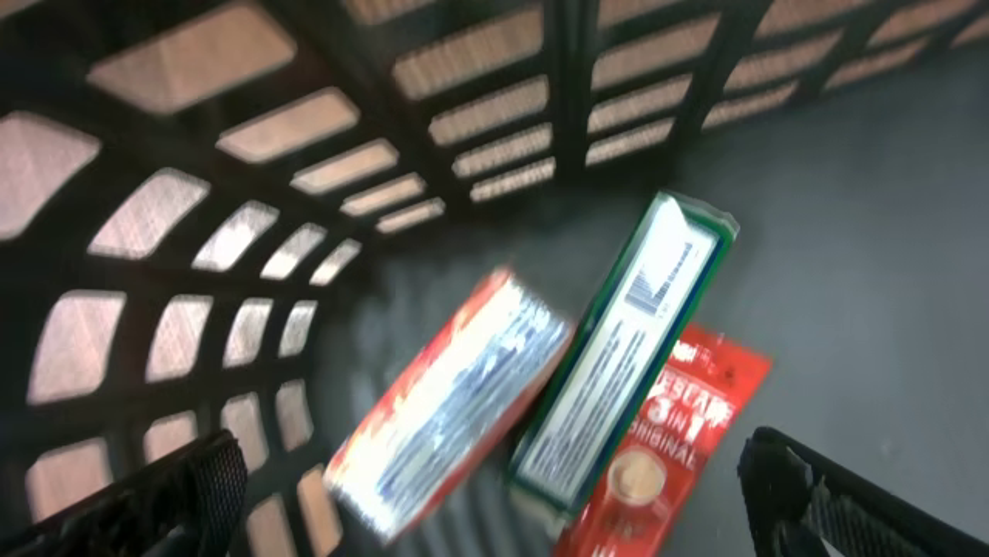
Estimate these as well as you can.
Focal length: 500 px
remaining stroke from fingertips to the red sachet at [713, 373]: 5.9 centimetres
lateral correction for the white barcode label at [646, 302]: right
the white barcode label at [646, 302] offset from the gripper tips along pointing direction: 4.9 centimetres
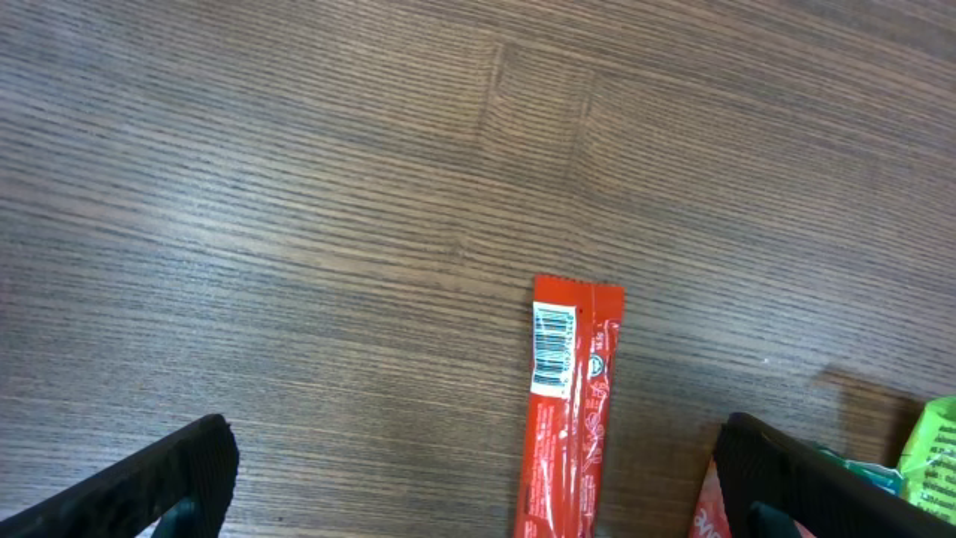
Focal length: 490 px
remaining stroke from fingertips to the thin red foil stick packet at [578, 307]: 8.3 centimetres
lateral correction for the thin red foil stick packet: right
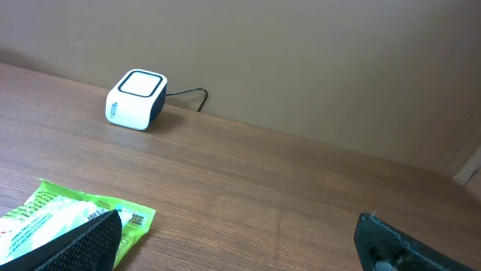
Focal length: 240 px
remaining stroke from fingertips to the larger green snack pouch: 12.2 centimetres
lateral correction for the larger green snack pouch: left
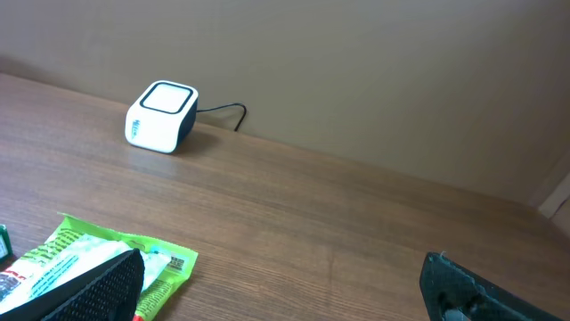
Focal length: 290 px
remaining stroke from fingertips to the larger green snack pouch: 10.4 centimetres
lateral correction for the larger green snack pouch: left
